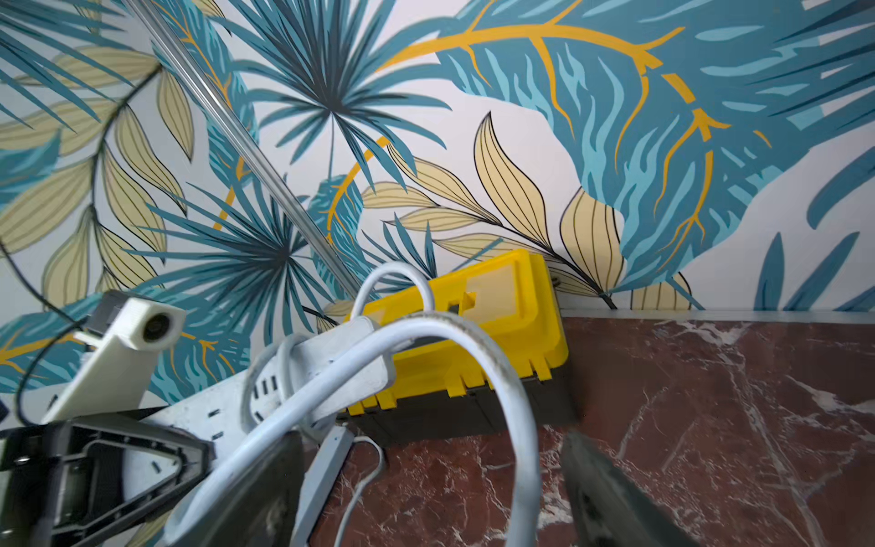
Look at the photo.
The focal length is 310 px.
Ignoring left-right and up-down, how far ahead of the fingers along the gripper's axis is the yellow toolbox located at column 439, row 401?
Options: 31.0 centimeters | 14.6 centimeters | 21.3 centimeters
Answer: 21.3 centimeters
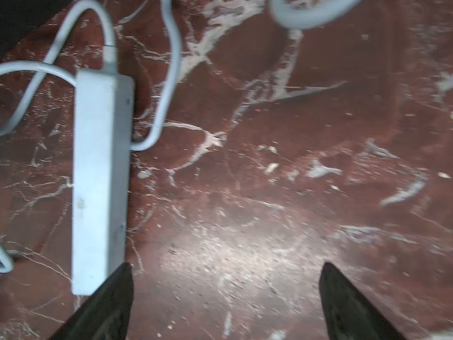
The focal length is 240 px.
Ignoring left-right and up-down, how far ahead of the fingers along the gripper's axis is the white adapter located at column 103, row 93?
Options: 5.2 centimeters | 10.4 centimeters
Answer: 10.4 centimeters
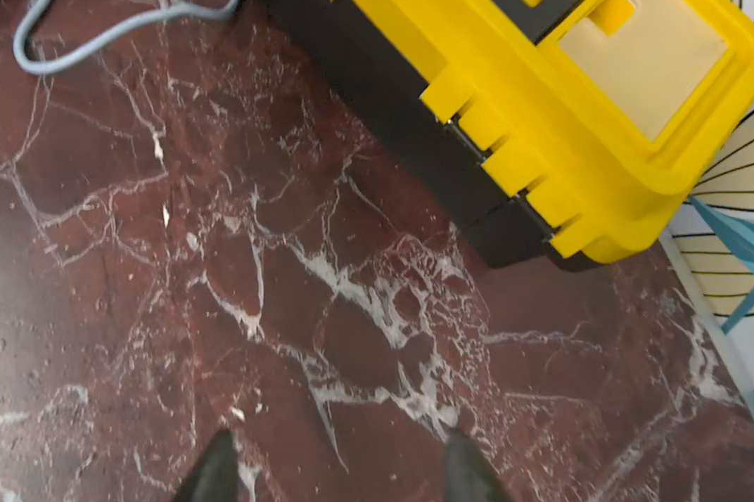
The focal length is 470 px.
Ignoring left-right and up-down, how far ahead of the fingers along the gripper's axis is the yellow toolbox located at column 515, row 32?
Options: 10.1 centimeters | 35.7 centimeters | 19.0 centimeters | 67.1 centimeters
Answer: 19.0 centimeters
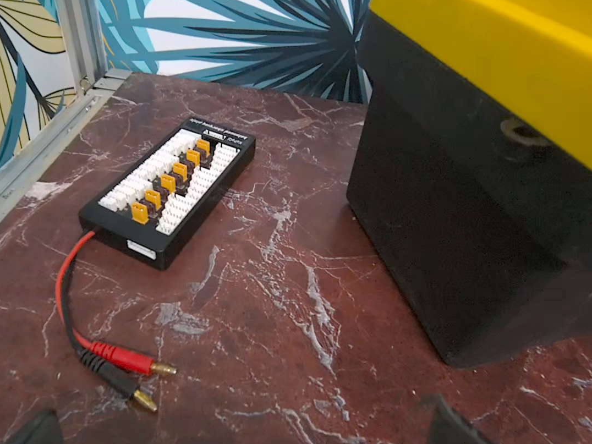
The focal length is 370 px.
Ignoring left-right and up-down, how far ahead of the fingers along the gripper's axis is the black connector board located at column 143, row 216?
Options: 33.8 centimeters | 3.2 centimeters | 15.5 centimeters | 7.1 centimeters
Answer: 15.5 centimeters
